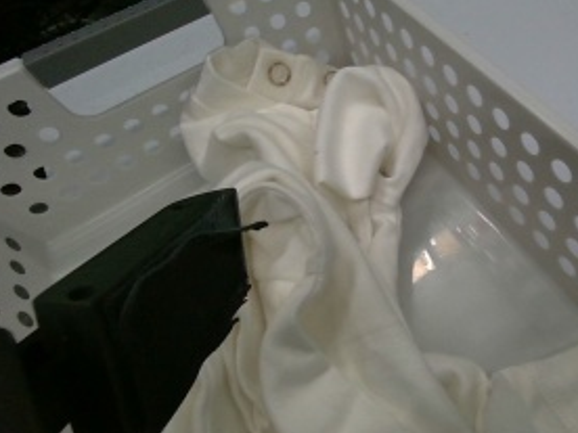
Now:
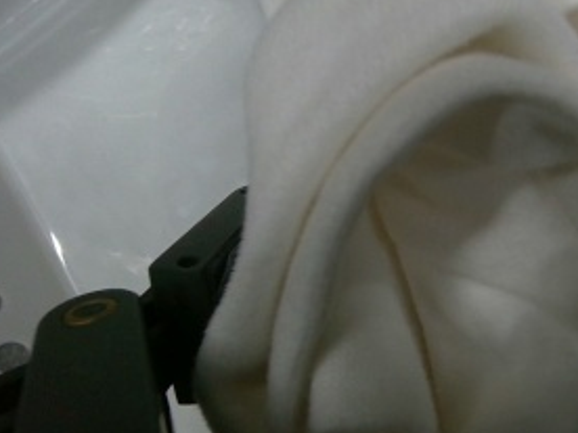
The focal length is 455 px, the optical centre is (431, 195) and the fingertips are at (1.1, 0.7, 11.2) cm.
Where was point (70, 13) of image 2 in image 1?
[122, 217]
